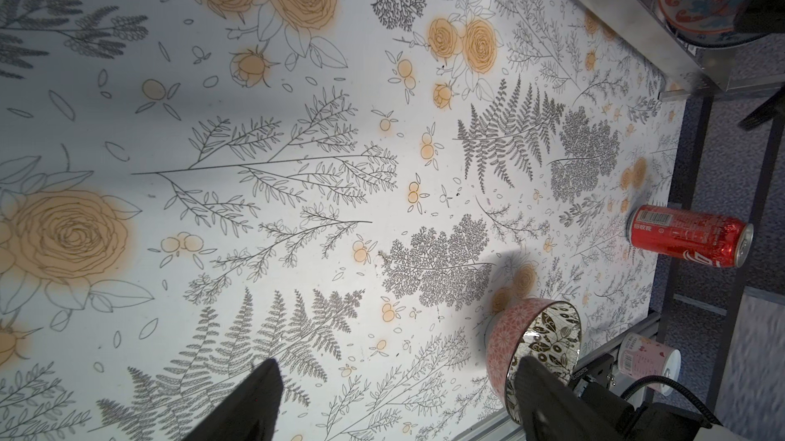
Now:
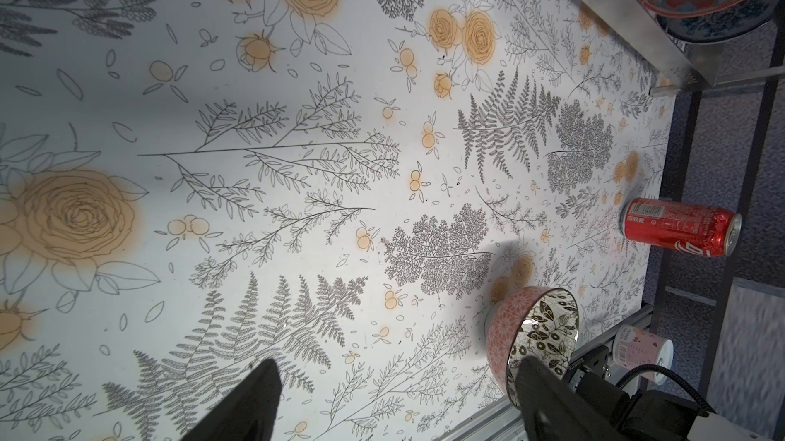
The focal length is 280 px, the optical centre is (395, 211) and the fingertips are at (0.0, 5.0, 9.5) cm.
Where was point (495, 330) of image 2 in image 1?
[495, 343]
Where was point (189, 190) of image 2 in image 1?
[182, 208]
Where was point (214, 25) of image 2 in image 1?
[207, 41]
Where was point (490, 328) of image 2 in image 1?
[490, 341]
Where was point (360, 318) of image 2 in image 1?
[357, 331]
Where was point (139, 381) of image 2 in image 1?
[133, 397]
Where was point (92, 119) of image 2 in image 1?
[85, 139]
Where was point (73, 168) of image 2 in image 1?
[65, 189]
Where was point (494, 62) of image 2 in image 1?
[496, 71]
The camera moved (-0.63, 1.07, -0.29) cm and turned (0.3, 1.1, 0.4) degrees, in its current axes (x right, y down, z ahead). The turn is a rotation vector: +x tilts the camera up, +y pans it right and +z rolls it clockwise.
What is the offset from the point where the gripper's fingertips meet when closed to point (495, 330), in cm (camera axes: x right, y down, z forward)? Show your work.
In image 1: (495, 343)
Lens distortion: small
With the camera's turn undone = (495, 343) rotated by (-0.3, -1.1, -0.4) degrees = (490, 343)
Parallax in y = 343 − 330 = 13 px
Pixels from centre = 343 − 211 = 132 px
Depth = (focal length × move down − pixels from centre × move ahead) / parallax = (280 × 1.07 − 132 × (-0.29)) / 13 = (299.6 − (-38.28)) / 13 = 337.88 / 13 = 26.0 cm
Right of the camera ≈ 9.3 cm
Down from the camera ≈ 10.3 cm
Offset = (right, down, depth) − fingertips = (9.3, 10.3, 26.0) − (0.0, 5.0, 9.5) = (9.3, 5.3, 16.5) cm
Is that point where the fingertips would close? no
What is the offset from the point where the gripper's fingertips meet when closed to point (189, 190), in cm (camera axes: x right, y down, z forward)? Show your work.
In image 1: (182, 208)
Lens distortion: small, but non-square pixels can throw off triangulation
Depth by eye ≈ 15.6 cm
Right of the camera = (x − centre x) × depth / focal length = (189 − 395) × 15.6 / 280 = -11.5 cm
Down from the camera = (y − centre y) × depth / focal length = (190 − 211) × 15.6 / 280 = -1.2 cm
Offset = (right, down, depth) − fingertips = (-11.5, -1.2, 15.6) − (0.0, 5.0, 9.5) = (-11.5, -6.2, 6.1) cm
Is that point where the fingertips would close? no
